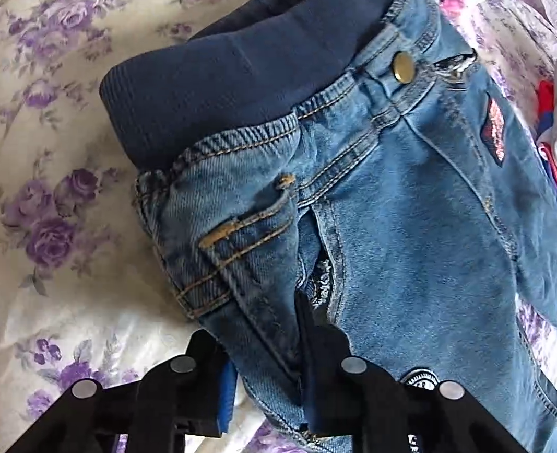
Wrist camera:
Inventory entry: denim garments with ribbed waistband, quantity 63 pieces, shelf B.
depth of the surface at x=488, y=217
In inches, please. Roughly is fine. Just the number. -> 6
Of the surface at x=107, y=2 and the dark navy ribbed waistband at x=238, y=66, which sits deeper in the scene? -> surface at x=107, y=2
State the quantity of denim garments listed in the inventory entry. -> The entry lists 63 pieces.
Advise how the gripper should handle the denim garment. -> Pinch a fold of the denim firmly and lift it slowly, keeping clear of the metal button and the patches.
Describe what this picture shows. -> A black two-fingered gripper is positioned over a blue denim garment with a dark navy ribbed band, lying on a cream fabric printed with purple flowers.
